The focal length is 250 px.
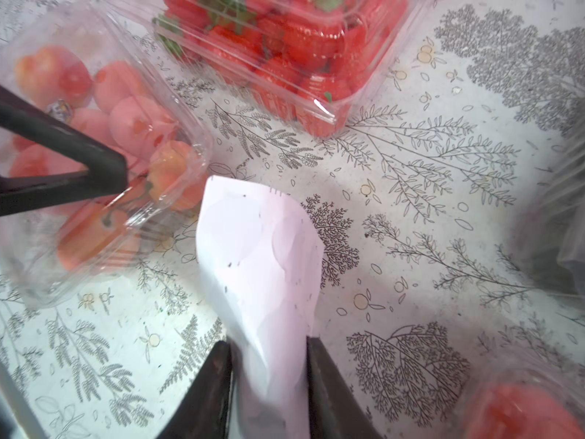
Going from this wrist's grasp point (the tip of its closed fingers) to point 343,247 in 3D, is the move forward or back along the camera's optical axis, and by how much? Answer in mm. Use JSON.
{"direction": "forward", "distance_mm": 81}

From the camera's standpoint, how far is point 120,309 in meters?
0.17

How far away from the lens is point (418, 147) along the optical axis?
192 millimetres

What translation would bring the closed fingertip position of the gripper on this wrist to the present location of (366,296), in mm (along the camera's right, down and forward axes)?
(57, -3, 72)

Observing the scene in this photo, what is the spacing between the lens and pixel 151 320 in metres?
0.17

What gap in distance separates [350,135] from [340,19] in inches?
2.78

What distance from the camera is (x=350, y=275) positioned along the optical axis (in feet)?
0.56

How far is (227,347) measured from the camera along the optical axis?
0.09m

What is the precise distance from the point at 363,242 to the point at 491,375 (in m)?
0.10

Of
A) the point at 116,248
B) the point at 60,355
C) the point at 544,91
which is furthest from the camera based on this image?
the point at 544,91

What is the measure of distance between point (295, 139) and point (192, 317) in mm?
148

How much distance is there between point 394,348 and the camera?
0.524 feet

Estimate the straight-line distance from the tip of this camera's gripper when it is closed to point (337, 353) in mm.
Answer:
80

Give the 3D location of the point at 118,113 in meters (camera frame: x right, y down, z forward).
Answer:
(-0.121, -0.068, 0.156)

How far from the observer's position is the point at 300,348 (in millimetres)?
79

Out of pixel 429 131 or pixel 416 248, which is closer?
pixel 416 248

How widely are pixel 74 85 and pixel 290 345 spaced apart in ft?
0.71

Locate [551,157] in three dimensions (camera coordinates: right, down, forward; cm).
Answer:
(17.3, -3.9, 18.6)

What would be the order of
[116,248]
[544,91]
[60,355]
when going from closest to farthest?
[116,248] → [60,355] → [544,91]

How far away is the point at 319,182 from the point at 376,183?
0.04 metres

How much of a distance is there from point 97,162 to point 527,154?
0.841ft

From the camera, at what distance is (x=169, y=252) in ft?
0.59

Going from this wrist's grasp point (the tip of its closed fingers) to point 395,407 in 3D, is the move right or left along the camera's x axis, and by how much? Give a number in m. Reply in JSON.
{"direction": "right", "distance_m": 0.069}

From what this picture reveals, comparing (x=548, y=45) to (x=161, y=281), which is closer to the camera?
(x=161, y=281)

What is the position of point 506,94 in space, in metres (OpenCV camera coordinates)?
(0.157, -0.086, 0.199)

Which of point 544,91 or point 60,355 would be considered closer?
point 60,355

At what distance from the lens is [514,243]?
0.567 ft
